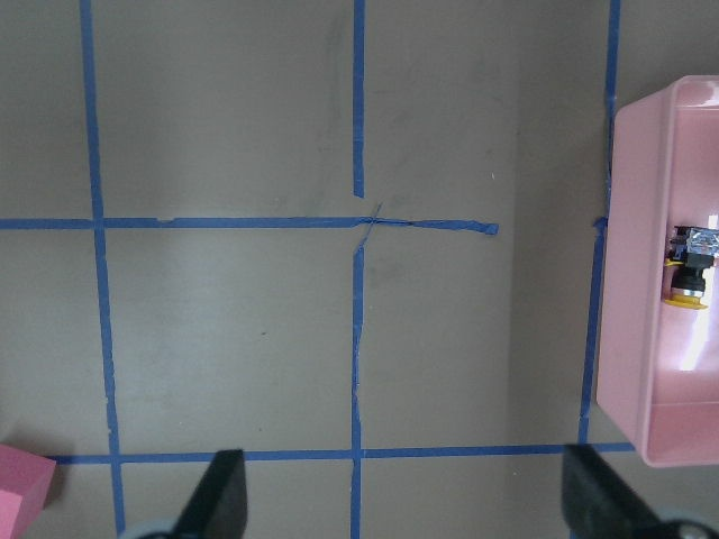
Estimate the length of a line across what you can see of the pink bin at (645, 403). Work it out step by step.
True span ~ 31.1 cm
Edges: (657, 92), (657, 466)
Apparent span = 466 - 92 = 374 px
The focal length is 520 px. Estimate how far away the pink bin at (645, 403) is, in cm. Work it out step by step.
Depth = focal length * true span / apparent span = 520 * 31.1 / 374 = 43.2 cm
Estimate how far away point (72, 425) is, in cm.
52.1
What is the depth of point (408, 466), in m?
0.54
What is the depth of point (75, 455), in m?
0.53
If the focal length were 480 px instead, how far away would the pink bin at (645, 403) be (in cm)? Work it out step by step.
Depth = focal length * true span / apparent span = 480 * 31.1 / 374 = 39.9 cm
